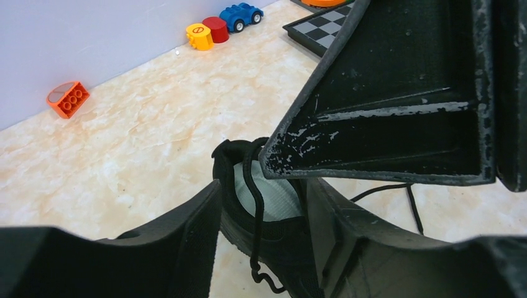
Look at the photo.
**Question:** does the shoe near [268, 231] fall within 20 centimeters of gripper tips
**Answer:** Yep

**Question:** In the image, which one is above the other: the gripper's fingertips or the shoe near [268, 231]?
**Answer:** The gripper's fingertips

